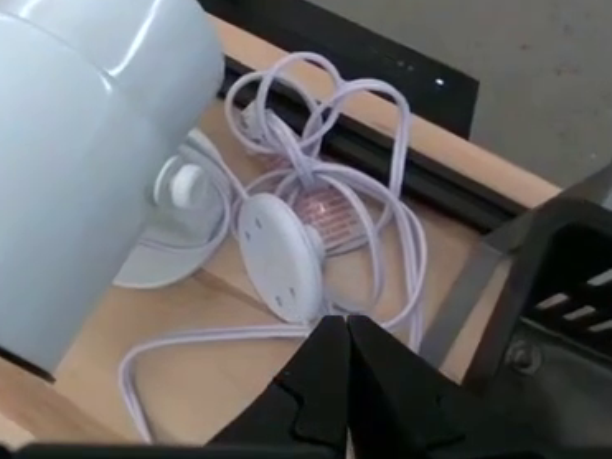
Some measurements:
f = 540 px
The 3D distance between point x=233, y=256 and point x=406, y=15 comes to 41.6 in.
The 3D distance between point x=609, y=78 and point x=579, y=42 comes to 4.0 in.
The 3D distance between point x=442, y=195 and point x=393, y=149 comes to 1.5 in.
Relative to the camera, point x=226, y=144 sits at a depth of 12.6 in.
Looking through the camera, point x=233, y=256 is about 12.4 in away.
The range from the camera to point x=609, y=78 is 45.9 in.
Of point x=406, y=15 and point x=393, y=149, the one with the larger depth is point x=406, y=15.
